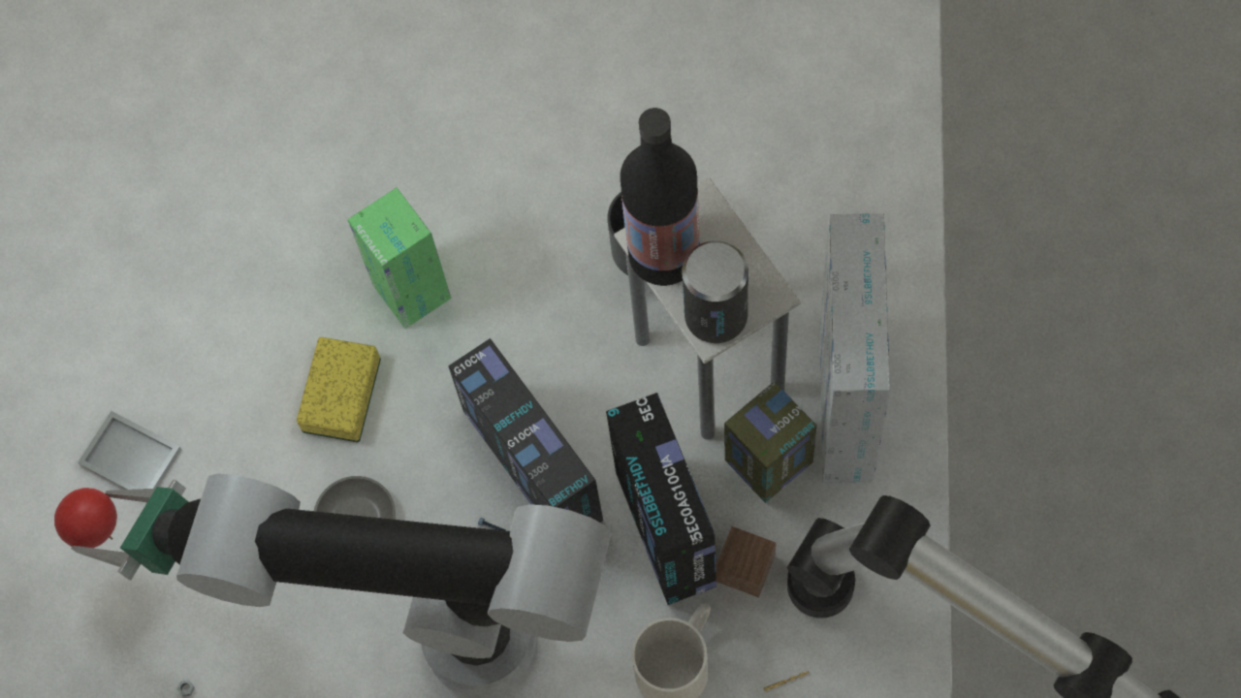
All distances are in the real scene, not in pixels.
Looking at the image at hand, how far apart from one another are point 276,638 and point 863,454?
2.267 feet

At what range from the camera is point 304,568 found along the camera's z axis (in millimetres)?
2185

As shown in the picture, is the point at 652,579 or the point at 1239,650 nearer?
the point at 652,579

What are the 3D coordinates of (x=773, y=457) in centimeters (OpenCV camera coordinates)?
(16.6, 11.8, 244.2)

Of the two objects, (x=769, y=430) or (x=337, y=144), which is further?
(x=337, y=144)

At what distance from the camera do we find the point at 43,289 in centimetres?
270.0

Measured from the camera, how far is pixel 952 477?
3387mm

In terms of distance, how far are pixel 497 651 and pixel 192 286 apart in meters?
0.605

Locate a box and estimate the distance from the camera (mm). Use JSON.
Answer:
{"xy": [523, 433], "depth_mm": 2445}

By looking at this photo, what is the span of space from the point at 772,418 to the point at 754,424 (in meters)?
0.020

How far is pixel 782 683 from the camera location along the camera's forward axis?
2.478 meters

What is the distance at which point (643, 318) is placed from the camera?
255.8 cm

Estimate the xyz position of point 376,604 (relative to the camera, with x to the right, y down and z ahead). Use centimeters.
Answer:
(-27.6, 28.9, 253.7)

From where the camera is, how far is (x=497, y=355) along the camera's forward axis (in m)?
2.480

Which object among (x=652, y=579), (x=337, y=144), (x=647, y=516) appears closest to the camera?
(x=647, y=516)

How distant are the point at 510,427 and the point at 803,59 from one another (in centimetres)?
64.5

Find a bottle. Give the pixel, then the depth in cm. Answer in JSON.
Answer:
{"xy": [659, 202], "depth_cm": 217.3}

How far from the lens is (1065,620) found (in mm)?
3298

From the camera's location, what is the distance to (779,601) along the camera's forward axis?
251.6cm
